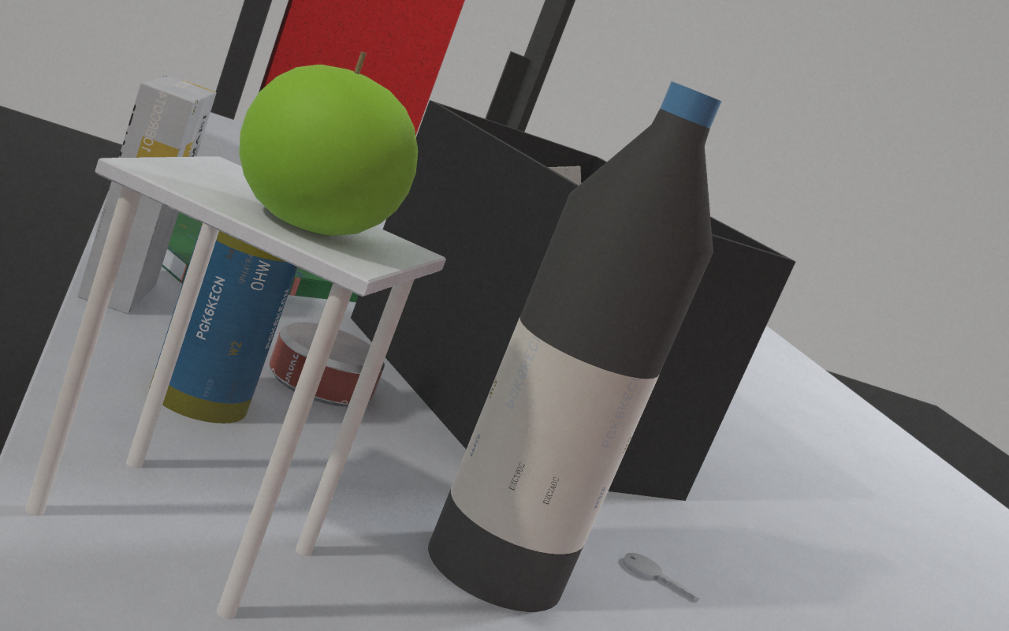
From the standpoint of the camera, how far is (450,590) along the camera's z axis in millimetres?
642

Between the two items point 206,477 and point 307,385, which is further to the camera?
point 206,477

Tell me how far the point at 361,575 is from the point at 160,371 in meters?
0.160

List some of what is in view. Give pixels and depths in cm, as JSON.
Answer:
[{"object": "bottle", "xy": [581, 364], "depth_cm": 60.9}]

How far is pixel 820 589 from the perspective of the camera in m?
0.860

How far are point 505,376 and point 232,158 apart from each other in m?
1.032

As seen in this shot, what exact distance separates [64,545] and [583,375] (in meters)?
0.278

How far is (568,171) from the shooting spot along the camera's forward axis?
949 millimetres

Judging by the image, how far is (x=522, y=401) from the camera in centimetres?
62.5

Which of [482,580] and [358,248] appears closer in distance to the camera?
[358,248]

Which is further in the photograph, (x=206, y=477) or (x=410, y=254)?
(x=206, y=477)

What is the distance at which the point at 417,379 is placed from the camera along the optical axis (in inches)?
36.92

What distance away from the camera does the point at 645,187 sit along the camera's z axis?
59.7 cm

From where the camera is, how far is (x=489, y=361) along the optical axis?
33.55 inches

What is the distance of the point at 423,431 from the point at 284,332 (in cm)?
13.0

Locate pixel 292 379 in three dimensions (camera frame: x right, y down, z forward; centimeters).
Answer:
(-15.8, 4.8, 83.1)

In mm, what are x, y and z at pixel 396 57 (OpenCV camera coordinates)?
(-298, -710, 3057)

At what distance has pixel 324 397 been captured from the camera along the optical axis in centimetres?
83.1
